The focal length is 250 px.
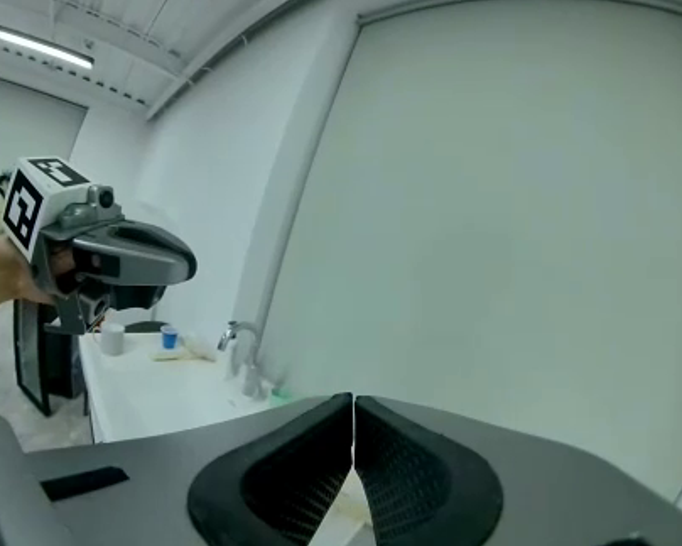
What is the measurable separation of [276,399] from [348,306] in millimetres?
352

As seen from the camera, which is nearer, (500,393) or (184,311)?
(500,393)

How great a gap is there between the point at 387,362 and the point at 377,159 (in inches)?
26.12

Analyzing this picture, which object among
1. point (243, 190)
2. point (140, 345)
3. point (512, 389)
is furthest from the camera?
point (243, 190)

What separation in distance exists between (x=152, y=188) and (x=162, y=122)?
1299mm

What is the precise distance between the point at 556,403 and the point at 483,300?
1.012ft

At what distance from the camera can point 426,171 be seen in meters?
0.719

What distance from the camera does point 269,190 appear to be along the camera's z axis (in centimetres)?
93.2

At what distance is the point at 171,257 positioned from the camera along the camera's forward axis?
20.0 centimetres

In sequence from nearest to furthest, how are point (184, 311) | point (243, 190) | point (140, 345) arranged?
point (140, 345)
point (243, 190)
point (184, 311)

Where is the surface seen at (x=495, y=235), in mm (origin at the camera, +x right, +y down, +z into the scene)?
(395, -94, 585)

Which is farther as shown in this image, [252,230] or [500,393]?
[252,230]

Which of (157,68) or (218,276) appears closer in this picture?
(218,276)

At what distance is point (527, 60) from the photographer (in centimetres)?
54.5

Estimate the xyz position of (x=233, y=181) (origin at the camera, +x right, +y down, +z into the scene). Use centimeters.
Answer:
(-48.8, -41.0, 107.4)

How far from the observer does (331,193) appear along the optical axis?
92.8 cm

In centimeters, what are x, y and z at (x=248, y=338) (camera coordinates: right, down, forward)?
(-31.0, 22.2, 82.5)

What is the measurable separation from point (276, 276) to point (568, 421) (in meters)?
1.061

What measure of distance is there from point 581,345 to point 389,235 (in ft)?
1.937

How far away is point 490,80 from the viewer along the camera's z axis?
61.9cm

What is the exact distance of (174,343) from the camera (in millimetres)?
883

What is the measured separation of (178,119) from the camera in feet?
6.919

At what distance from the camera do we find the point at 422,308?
674 mm
